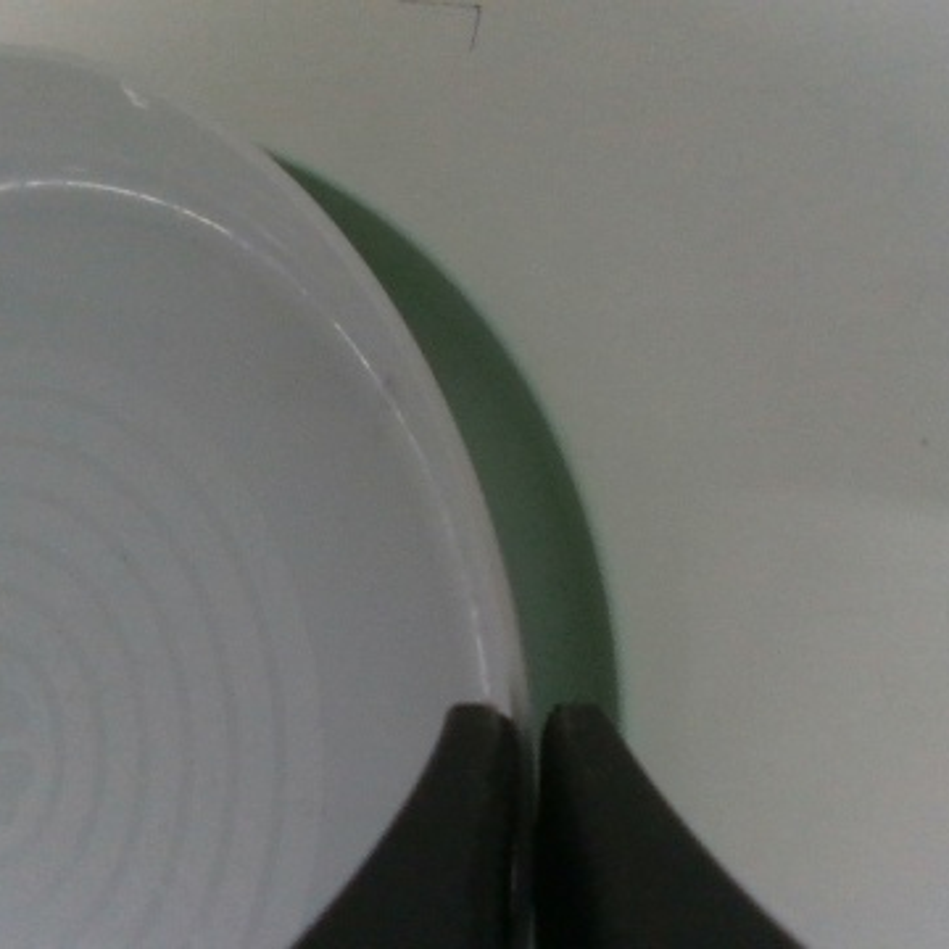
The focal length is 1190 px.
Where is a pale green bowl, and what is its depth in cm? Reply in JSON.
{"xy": [525, 502], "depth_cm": 18.2}
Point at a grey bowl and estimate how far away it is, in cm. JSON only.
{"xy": [14, 581], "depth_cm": 17.8}
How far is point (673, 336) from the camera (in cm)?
17.7
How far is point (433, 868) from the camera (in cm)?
8.4
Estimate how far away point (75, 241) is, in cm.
17.8
